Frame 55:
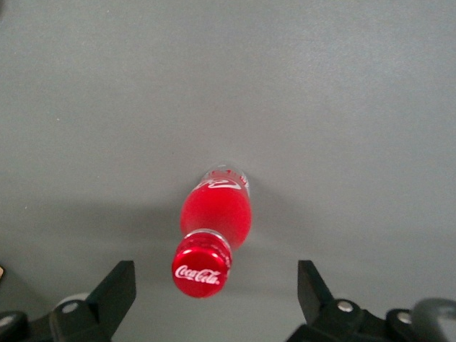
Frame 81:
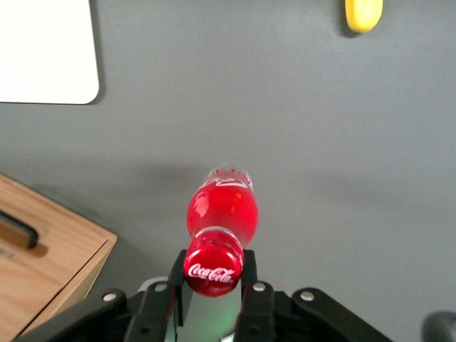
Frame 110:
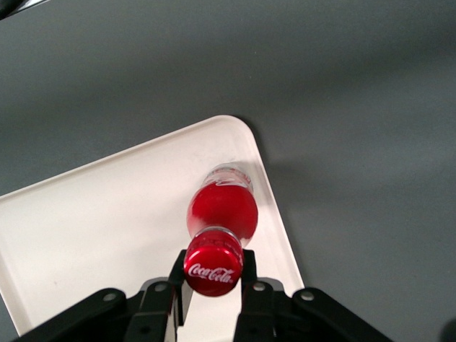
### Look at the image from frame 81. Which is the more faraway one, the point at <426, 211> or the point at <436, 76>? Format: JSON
{"result": "point at <426, 211>"}

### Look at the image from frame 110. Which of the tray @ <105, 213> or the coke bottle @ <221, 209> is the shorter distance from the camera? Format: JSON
{"result": "coke bottle"}

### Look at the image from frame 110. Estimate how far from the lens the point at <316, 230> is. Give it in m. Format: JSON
{"result_m": 0.312}

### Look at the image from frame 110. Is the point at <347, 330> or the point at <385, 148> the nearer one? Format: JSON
{"result": "point at <347, 330>"}

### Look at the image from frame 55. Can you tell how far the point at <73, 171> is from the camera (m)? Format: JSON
{"result_m": 0.314}

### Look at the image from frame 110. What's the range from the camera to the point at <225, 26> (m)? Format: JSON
{"result_m": 0.293}

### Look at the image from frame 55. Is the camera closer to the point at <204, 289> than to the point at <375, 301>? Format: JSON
{"result": true}

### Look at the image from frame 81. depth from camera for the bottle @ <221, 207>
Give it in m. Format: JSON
{"result_m": 0.173}

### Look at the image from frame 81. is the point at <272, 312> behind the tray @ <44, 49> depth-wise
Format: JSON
{"result": false}

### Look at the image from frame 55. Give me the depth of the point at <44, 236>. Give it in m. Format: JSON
{"result_m": 0.327}

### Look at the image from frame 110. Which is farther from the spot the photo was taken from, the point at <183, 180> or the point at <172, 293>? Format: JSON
{"result": "point at <183, 180>"}

